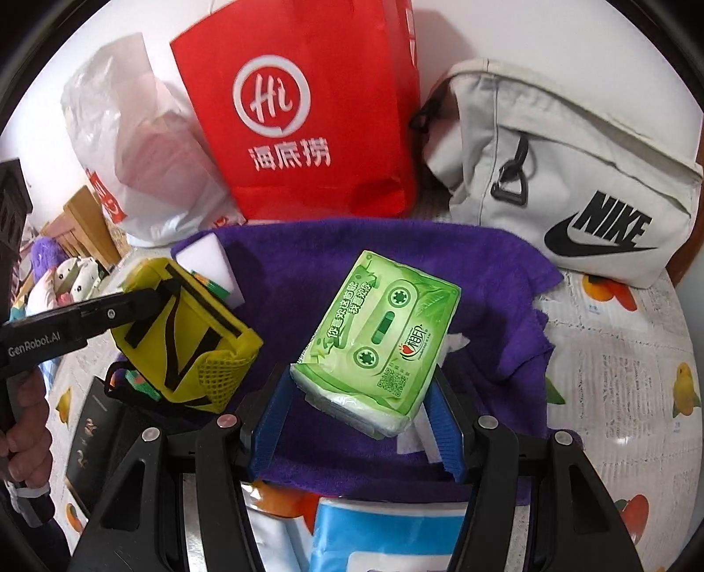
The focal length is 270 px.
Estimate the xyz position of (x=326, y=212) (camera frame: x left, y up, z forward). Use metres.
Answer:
(0.034, 0.094, 0.283)

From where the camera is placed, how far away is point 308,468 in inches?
4.90

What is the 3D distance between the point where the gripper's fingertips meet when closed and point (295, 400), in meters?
0.077

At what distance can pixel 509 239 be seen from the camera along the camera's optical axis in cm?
20.2

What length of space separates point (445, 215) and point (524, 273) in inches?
5.16

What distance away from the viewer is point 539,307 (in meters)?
0.202

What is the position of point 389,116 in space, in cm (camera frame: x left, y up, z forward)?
(-2.6, 14.9, 18.5)

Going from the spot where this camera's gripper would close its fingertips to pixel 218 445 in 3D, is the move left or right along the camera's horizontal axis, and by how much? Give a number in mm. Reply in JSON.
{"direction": "left", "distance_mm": 40}

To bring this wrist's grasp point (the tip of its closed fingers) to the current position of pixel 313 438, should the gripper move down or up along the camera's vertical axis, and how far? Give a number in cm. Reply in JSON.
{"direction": "down", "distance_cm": 5.7}

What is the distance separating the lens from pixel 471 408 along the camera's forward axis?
8.2 centimetres

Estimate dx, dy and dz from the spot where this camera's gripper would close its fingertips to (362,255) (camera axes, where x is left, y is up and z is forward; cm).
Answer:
(-0.1, 5.8, 0.2)

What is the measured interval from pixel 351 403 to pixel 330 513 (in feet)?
0.178

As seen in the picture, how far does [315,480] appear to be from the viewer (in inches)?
4.64

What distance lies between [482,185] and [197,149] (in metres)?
0.349

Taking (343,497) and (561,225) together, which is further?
(561,225)

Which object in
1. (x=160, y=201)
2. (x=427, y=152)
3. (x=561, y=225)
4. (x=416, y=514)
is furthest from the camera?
(x=160, y=201)

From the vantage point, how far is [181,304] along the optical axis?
14.9cm

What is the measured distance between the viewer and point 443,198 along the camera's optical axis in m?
0.304

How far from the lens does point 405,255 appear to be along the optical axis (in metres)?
0.239

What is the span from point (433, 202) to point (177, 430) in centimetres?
33.9

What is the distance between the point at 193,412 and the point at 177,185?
27.6cm

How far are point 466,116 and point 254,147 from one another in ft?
0.687

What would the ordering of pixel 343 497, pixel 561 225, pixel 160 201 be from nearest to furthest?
pixel 343 497 → pixel 561 225 → pixel 160 201

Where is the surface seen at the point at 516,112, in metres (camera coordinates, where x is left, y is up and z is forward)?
(-0.126, 0.148, 0.150)

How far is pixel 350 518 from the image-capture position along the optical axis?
0.288 feet

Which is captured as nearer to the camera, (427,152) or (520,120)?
(520,120)

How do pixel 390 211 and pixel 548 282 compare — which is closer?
pixel 548 282
